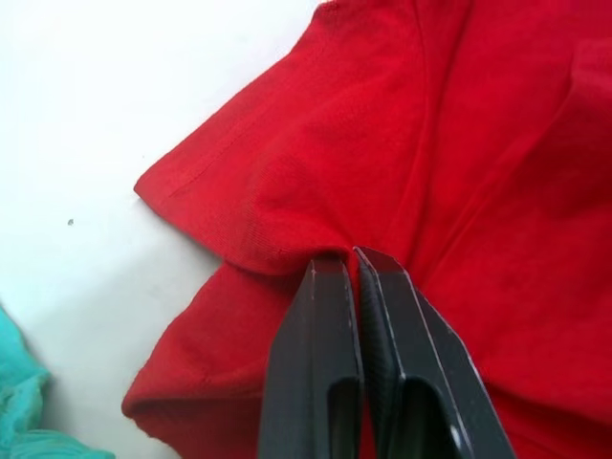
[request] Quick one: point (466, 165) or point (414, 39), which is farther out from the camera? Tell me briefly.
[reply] It's point (414, 39).
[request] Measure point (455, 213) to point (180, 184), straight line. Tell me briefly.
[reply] Roughly 3.8 inches in a straight line.
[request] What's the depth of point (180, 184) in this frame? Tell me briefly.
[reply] I'd estimate 5.6 inches.
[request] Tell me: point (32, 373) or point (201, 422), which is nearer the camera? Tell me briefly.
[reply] Point (201, 422) is the nearer one.
